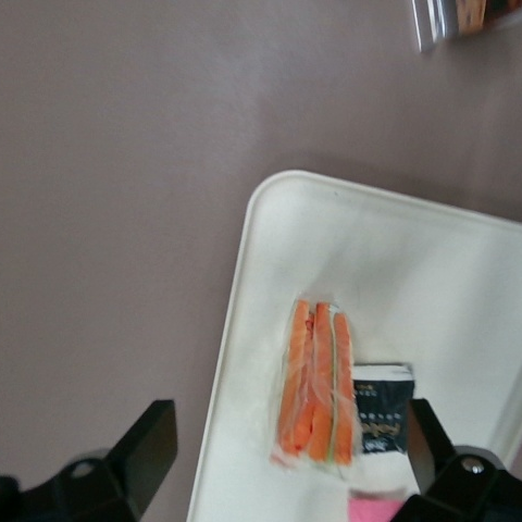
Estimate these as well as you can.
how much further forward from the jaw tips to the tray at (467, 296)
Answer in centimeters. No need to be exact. 17 centimeters
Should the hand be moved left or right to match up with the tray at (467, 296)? right
